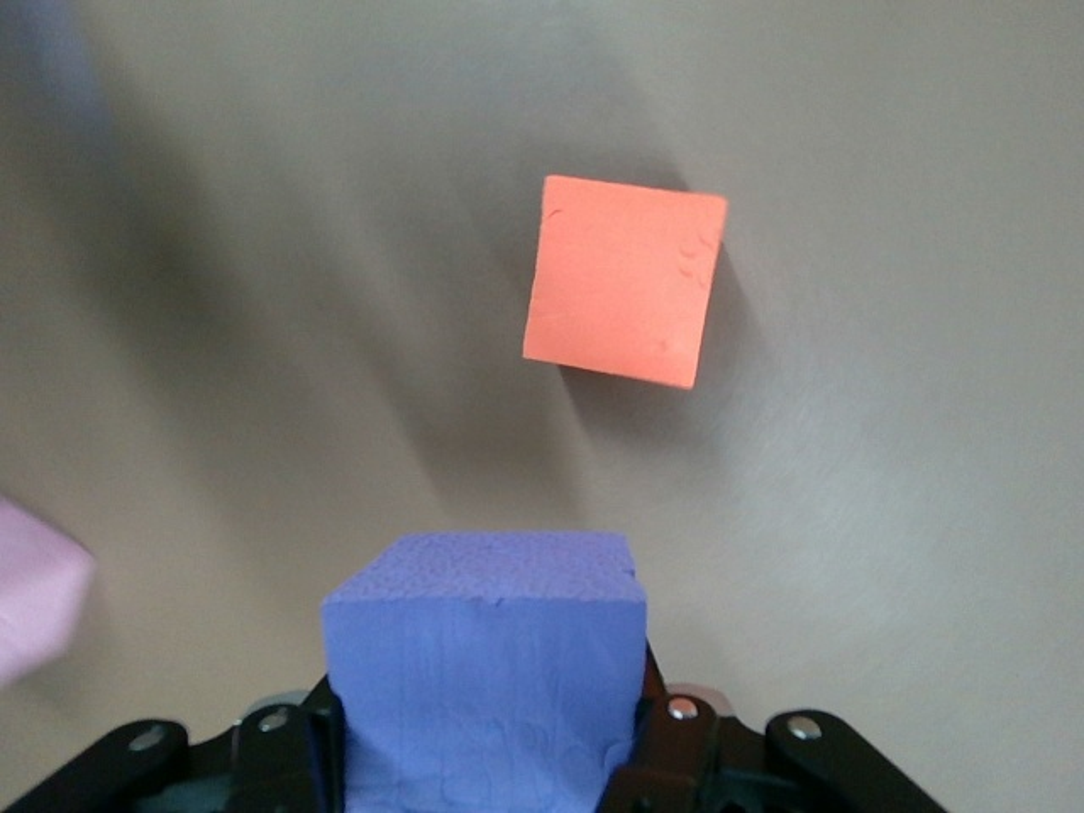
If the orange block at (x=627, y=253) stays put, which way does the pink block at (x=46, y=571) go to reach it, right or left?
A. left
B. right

B

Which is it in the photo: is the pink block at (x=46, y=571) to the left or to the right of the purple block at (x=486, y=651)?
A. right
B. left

B

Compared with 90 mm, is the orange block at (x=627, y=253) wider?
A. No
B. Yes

A

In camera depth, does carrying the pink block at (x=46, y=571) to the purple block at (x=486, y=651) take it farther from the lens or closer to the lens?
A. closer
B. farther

A

